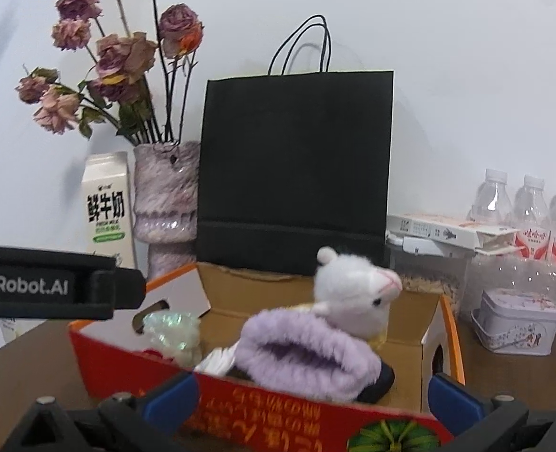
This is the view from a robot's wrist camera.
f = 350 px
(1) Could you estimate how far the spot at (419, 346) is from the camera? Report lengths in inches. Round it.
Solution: It's 15 in away.
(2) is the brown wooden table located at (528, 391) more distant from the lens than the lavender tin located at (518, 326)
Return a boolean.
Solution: False
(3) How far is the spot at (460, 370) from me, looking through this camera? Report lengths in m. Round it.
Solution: Somewhere near 0.21 m.
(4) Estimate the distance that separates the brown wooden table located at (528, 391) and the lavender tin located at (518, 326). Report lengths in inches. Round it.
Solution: Best guess: 4 in.
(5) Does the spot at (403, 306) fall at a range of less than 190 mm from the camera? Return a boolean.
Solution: False
